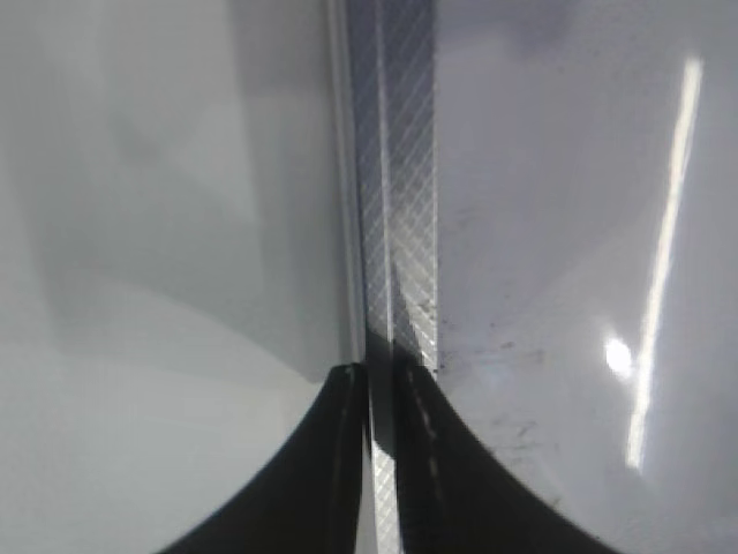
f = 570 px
distant one of the surface at x=672, y=68, the surface at x=475, y=502:
The surface at x=672, y=68.
the surface at x=281, y=420 depth:
130 mm.
distance from camera to the surface at x=409, y=450:
91 mm.
depth difference (the surface at x=660, y=491 farther than the surface at x=47, y=180):
62 mm.
measured depth of the surface at x=596, y=29:
106 mm.
the surface at x=660, y=491 → the surface at x=596, y=29 length:
127 mm.
real distance the surface at x=409, y=450 to the surface at x=281, y=420:
48 mm.
